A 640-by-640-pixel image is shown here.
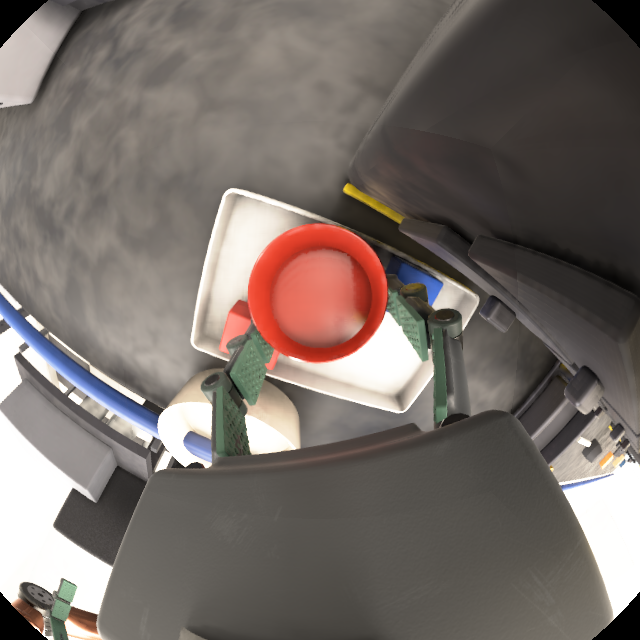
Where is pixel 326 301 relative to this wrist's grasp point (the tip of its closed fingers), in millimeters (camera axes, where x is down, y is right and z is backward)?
(-13, 0, -14)

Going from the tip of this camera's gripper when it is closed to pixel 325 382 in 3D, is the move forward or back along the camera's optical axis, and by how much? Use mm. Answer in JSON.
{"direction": "forward", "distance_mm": 67}

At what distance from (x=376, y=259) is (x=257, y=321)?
0.086 meters

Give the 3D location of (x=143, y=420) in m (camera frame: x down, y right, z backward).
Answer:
(0.127, -0.223, -0.249)

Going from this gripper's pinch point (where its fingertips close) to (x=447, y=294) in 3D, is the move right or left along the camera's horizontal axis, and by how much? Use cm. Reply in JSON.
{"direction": "right", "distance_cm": 11.2}

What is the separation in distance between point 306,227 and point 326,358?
8.5 centimetres

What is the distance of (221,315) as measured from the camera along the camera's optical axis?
0.220 metres

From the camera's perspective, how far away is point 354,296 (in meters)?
0.183

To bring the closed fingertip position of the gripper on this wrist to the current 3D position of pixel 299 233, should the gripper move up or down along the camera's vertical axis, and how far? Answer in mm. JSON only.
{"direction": "up", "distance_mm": 58}

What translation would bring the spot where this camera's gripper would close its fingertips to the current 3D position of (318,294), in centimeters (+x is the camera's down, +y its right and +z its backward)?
(-1.8, -0.5, -1.5)

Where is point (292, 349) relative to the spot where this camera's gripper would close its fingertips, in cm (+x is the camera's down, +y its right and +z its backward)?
(2.0, -2.3, 0.3)

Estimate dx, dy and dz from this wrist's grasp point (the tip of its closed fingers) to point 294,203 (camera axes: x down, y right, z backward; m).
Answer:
(-0.090, -0.024, -0.012)

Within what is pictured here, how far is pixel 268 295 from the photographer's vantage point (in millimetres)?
186

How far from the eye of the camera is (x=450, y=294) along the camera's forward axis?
21.0cm

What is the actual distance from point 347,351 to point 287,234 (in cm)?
8.5

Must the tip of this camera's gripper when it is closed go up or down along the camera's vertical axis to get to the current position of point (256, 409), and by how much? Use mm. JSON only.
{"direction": "down", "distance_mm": 79}

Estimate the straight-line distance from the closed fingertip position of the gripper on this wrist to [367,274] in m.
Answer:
0.046

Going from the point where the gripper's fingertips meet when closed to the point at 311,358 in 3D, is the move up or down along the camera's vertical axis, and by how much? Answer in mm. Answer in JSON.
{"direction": "down", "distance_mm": 25}

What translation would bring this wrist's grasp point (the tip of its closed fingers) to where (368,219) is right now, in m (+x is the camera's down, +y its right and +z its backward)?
(-0.079, 0.034, -0.017)

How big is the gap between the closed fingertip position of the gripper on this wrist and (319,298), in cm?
2.2
